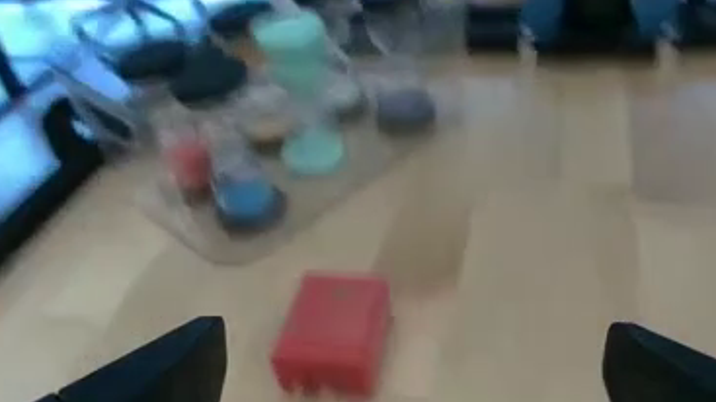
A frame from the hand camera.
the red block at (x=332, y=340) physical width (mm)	48
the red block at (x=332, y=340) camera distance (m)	0.289
